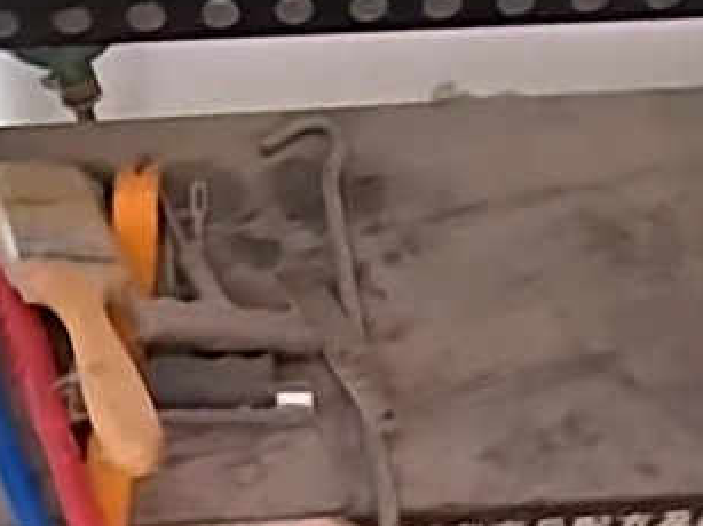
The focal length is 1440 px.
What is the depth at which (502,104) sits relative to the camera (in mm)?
698

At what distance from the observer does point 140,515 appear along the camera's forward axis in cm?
56.7

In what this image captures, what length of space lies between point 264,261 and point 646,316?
0.166 meters

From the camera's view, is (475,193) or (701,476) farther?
(475,193)

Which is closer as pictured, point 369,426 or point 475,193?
point 369,426

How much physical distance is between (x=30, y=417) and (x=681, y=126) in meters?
0.331

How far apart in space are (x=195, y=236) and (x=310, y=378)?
89mm

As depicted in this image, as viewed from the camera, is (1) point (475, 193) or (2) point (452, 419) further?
(1) point (475, 193)

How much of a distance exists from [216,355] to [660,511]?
0.189 metres

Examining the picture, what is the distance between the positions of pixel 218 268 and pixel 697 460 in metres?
0.214

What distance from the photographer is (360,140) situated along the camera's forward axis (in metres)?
0.679

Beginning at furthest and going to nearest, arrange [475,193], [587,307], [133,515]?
1. [475,193]
2. [587,307]
3. [133,515]

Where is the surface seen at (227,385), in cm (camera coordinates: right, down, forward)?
(-4.9, 4.8, 56.4)

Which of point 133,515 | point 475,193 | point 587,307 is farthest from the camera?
point 475,193

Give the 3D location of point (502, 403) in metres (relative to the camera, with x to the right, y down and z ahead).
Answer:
(0.062, 0.058, 0.601)

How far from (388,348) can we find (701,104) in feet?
0.660

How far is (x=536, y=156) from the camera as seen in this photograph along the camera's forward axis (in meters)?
0.702

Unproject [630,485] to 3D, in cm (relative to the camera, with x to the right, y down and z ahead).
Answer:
(10.9, 8.7, 57.7)

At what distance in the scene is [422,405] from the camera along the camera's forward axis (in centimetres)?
59.8

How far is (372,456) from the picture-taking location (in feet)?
1.885

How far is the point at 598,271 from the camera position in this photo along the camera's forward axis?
2.079 ft

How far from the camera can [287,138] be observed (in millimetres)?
669

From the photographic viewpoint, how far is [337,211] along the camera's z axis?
64.6 cm
